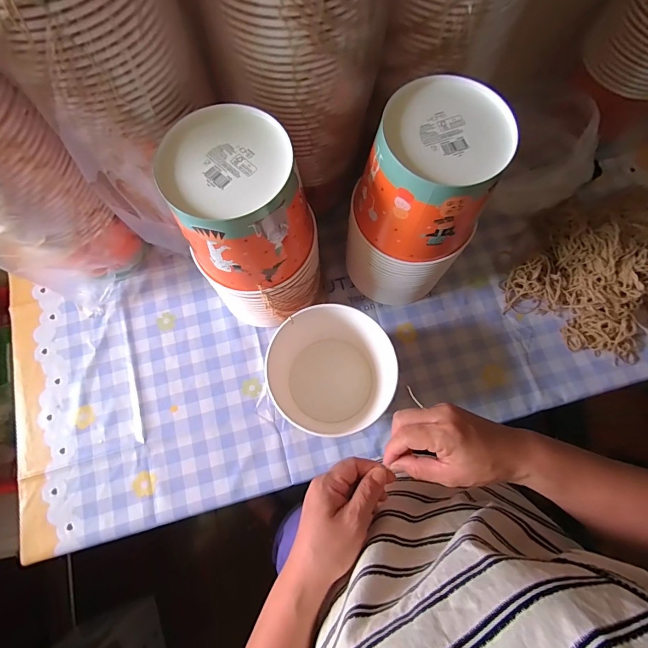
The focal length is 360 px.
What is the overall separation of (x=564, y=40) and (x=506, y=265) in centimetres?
36.5

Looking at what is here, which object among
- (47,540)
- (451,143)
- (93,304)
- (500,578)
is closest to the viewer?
(500,578)

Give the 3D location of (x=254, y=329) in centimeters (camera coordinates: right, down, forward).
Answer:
(-11.6, 1.0, 60.3)

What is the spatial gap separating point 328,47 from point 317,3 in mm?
40

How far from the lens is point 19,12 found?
0.251 metres

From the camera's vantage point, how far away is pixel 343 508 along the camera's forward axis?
1.049 feet

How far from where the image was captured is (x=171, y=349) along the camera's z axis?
0.598 m

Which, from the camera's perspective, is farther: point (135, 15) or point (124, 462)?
point (124, 462)

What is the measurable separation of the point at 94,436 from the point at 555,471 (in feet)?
2.016

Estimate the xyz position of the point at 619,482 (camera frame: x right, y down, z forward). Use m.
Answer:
(0.258, 0.138, 0.313)

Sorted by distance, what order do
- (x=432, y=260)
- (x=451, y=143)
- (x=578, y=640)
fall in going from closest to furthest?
(x=578, y=640)
(x=451, y=143)
(x=432, y=260)

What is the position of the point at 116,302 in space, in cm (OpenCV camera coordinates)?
(-36.0, -3.8, 62.3)

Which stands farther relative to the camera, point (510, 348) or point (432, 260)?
point (510, 348)

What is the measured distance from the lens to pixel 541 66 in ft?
2.001

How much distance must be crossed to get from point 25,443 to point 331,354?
1.651 feet

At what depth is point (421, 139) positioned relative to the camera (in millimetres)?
355

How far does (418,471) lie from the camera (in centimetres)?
33.4

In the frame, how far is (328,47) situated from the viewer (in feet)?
1.092

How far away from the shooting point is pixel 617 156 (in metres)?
0.674

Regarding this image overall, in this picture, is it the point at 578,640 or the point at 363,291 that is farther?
the point at 363,291

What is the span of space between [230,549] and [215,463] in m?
0.876

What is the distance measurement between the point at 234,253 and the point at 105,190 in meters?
0.210

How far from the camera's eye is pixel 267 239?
14.34 inches
